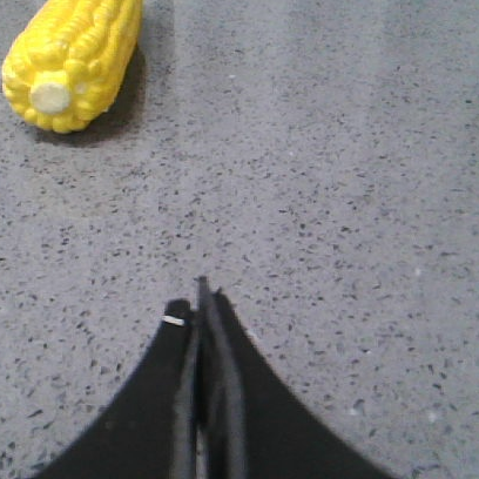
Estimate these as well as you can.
Pointing the TCP at the corn at x=65, y=65 means moving it in the image up.
The corn at x=65, y=65 lies to the gripper's left.
The corn at x=65, y=65 has a depth from the camera of 23 cm.
